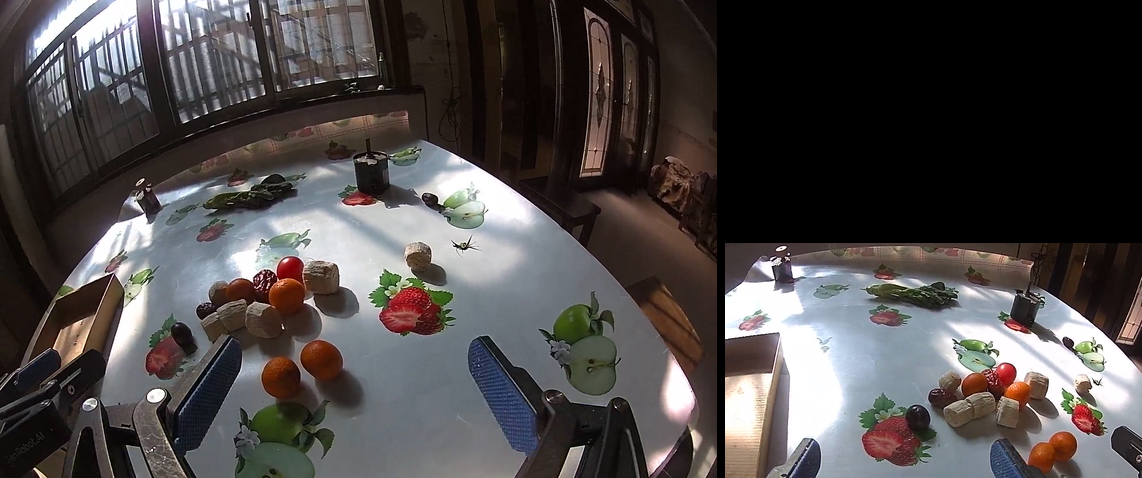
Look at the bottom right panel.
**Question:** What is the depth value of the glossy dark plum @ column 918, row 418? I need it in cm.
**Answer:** I'd estimate 24.3 cm.

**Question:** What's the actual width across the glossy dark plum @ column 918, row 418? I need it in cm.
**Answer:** 2.5 cm, roughly.

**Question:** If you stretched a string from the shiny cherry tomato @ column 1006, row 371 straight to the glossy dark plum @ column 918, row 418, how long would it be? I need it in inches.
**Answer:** Straight line: 5.7 in.

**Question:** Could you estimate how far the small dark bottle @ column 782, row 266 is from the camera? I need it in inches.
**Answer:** That's 22.5 in.

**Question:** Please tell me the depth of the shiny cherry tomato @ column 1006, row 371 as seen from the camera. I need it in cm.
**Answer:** Depth: 30.5 cm.

